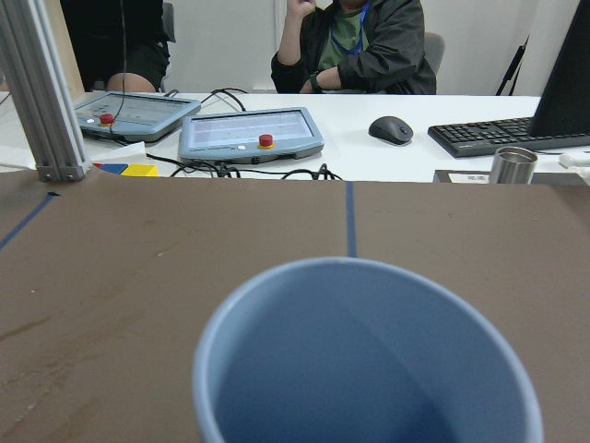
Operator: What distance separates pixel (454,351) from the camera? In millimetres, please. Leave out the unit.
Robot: 149
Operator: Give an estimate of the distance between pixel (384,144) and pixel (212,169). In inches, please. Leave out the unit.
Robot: 15.1
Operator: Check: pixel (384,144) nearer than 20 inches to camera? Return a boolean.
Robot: false
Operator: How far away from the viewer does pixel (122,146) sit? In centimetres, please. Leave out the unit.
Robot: 93.8
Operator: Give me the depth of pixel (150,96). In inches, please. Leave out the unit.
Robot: 44.5
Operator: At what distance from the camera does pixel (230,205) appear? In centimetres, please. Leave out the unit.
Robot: 55.1
